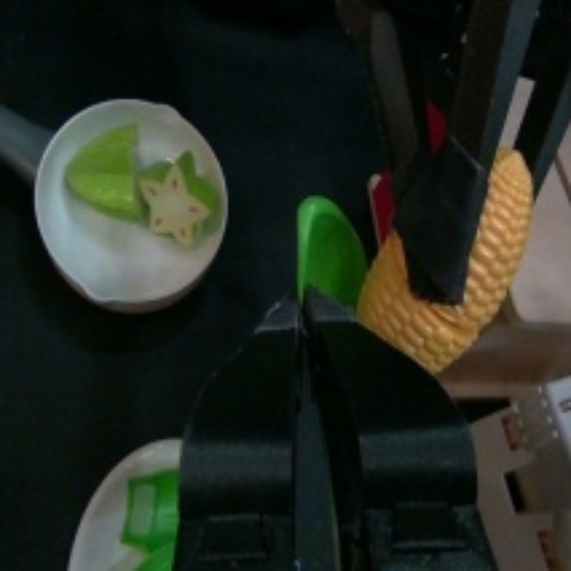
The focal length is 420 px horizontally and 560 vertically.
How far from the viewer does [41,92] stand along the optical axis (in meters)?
0.29

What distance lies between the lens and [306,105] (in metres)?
0.38

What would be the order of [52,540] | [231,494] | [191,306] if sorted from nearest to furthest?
[231,494] → [52,540] → [191,306]

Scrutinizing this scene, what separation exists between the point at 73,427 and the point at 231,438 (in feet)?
0.60

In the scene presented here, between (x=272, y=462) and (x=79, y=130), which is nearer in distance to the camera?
(x=272, y=462)

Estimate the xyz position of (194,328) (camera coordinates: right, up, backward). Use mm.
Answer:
(-58, -20, -266)

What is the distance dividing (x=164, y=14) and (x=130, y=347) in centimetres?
23.8

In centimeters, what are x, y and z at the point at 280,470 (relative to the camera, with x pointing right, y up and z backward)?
(-0.1, -2.3, -7.2)

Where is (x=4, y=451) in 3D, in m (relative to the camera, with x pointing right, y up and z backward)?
(-0.141, -0.062, -0.208)

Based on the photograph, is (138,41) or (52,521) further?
(138,41)

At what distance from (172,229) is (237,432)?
0.707 feet

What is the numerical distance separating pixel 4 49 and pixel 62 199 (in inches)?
4.36

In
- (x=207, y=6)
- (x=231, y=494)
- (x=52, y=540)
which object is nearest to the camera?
(x=231, y=494)

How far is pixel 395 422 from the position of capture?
0.253ft

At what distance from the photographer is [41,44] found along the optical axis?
30.4cm

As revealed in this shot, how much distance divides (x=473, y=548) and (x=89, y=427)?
20.8 centimetres

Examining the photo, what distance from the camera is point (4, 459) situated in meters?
0.21

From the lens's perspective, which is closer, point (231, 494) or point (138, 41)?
point (231, 494)

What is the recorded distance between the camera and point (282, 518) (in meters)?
0.07

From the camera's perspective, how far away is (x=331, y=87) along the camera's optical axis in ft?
1.33

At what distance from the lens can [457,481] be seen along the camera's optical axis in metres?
0.07

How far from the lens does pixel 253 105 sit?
0.36 metres

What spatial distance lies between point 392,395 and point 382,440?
0.038ft
